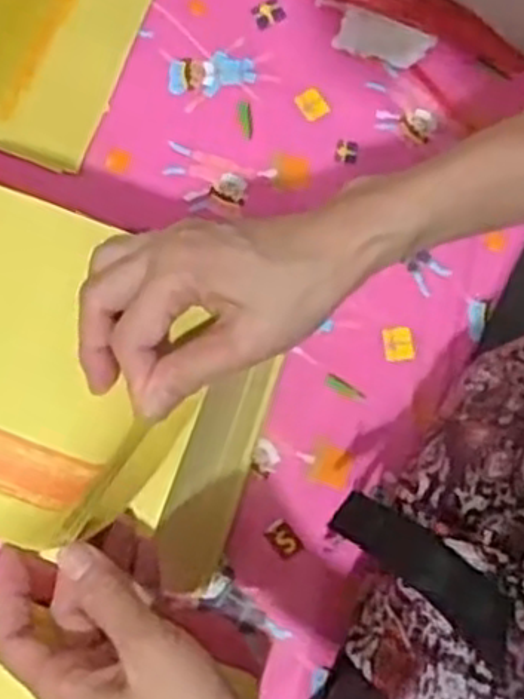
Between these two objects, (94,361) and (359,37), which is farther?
(359,37)

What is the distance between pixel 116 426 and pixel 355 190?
15.5 centimetres

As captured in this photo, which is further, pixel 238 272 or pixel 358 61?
pixel 358 61

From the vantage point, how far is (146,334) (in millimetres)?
427

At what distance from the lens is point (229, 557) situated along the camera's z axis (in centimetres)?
59.4

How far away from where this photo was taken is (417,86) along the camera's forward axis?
666mm

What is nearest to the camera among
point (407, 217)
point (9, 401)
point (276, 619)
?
point (407, 217)

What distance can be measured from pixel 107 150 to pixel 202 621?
0.307m

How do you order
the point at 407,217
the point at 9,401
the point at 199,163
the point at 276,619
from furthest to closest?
1. the point at 199,163
2. the point at 276,619
3. the point at 9,401
4. the point at 407,217

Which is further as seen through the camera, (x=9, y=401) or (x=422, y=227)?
(x=9, y=401)

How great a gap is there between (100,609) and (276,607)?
206mm

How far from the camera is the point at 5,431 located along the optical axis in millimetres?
464

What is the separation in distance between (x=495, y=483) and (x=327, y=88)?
0.332m

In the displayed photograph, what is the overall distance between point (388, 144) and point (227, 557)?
0.290 m

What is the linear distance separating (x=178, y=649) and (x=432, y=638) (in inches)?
4.32

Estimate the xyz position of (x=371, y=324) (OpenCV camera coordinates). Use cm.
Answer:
(6.9, -1.6, 62.9)

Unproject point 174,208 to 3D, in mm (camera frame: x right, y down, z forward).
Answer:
(-58, -93, 641)

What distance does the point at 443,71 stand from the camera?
2.199ft

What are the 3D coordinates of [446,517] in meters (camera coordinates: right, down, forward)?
(0.079, 0.072, 0.435)

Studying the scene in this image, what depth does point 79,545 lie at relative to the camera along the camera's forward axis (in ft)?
1.351

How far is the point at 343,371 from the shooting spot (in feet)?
2.041

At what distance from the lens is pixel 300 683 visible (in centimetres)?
57.4

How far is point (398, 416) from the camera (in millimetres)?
616
